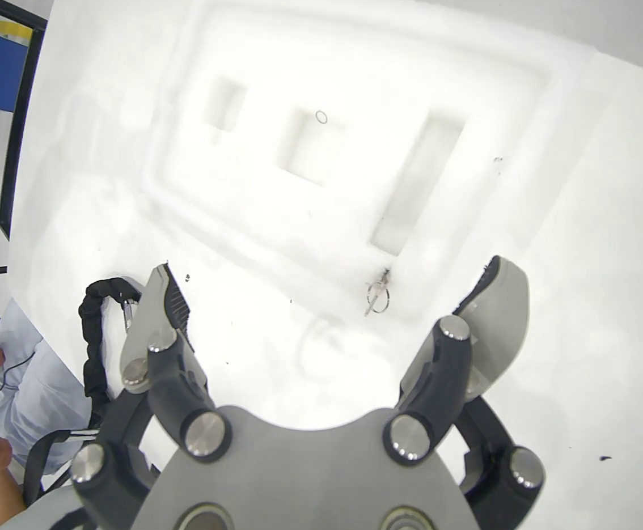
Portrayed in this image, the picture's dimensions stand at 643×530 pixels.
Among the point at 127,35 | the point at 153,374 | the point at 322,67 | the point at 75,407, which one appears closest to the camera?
the point at 153,374

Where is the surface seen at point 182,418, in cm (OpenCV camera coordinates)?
(-3.3, 3.7, 6.5)

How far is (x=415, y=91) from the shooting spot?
0.575 feet

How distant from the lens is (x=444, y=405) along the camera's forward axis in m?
0.07

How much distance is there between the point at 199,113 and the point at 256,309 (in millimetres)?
198

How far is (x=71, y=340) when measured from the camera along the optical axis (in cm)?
42.7

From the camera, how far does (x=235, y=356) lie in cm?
30.1

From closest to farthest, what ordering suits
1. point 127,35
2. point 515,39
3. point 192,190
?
point 515,39 → point 192,190 → point 127,35

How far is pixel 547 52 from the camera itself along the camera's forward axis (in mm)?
144

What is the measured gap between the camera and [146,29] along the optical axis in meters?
0.29

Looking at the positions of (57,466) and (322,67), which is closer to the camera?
(322,67)

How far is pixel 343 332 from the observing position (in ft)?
0.82

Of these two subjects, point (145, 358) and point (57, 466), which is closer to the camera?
point (145, 358)

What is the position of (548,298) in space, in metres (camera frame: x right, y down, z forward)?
(0.161, 0.024, 0.185)

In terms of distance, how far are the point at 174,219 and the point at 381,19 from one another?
0.28 m

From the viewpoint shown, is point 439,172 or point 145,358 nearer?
point 145,358

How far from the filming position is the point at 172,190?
0.838ft

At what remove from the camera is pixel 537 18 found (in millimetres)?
159

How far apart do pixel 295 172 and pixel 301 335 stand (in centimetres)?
15.3

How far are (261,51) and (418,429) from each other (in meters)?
0.28

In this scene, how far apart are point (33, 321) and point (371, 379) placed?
63.3 cm

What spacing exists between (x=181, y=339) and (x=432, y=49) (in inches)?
8.69

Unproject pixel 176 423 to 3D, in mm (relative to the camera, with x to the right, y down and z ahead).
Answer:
(-34, 38, 64)
